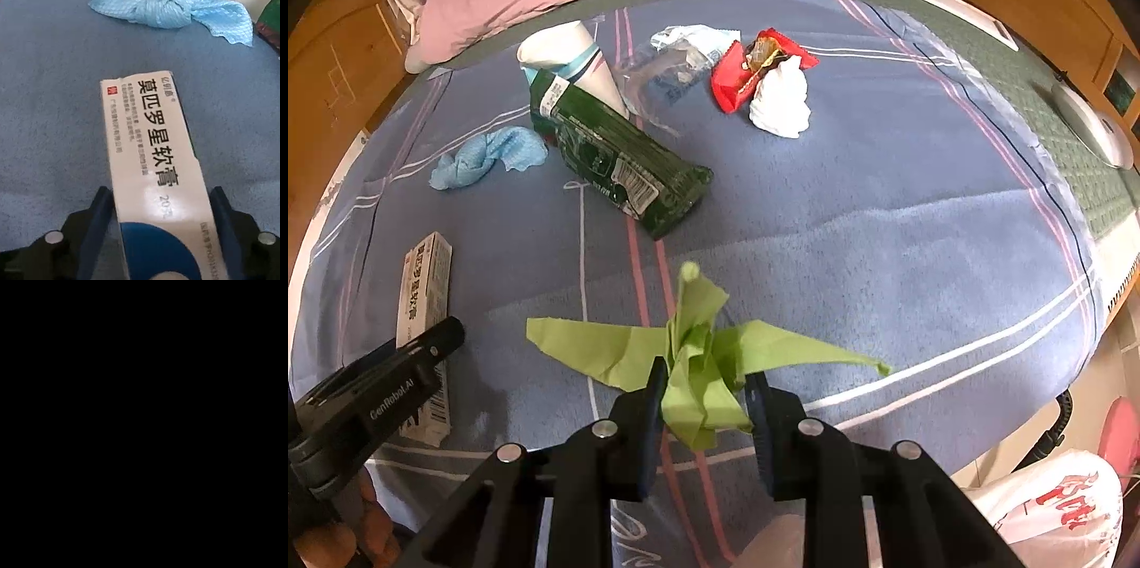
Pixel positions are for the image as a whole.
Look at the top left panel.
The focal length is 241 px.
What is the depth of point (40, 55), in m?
0.160
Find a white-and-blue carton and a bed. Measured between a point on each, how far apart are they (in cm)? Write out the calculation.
White-and-blue carton: at (166, 194), depth: about 10.2 cm
Bed: at (14, 116), depth: about 13.7 cm
Difference in the image plane: about 10.5 cm
Depth difference = 13.7 - 10.2 = 3.5 cm
Straight-line distance = sqrt(difference in the image plane^2 + depth difference^2) = sqrt(10.5^2 + 3.5^2) = 11.1 cm
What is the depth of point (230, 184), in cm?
13.0
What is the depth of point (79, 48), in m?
0.166
